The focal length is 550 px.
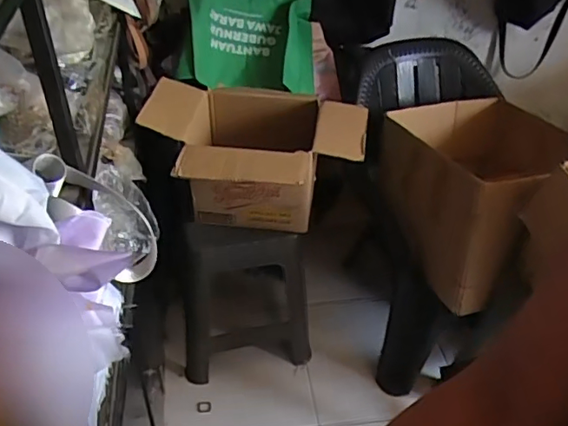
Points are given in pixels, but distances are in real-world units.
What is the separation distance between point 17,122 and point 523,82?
5.919ft

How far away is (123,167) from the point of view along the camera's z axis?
104.5 centimetres

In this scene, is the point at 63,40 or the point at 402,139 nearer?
the point at 63,40

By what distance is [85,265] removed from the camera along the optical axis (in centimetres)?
40.7

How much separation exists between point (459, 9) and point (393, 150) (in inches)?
30.82

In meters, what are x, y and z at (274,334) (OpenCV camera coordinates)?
(-0.026, 0.315, 1.416)

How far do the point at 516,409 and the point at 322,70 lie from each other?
140.4 cm

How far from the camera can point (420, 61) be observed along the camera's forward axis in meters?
1.565

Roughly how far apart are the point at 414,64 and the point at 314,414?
3.275 feet

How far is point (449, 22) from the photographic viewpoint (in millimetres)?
1902

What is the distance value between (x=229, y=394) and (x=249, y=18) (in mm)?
1018

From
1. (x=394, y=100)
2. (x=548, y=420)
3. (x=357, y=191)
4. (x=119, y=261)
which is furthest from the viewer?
(x=357, y=191)

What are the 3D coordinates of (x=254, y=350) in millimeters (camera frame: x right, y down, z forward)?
(-82, 377, 1502)

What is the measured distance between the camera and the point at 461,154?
1.494 metres

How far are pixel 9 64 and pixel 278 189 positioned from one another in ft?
2.187

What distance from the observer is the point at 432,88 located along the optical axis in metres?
1.611

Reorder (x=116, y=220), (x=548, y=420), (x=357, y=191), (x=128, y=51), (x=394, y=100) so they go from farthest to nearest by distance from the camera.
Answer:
(x=357, y=191)
(x=394, y=100)
(x=128, y=51)
(x=116, y=220)
(x=548, y=420)

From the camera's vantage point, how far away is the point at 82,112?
69.8 centimetres

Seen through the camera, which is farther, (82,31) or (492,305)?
(492,305)

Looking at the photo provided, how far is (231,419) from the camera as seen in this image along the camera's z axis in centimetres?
139.8

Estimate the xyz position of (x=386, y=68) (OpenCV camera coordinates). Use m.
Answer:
(0.293, -0.413, 1.571)

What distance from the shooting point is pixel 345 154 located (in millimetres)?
1154
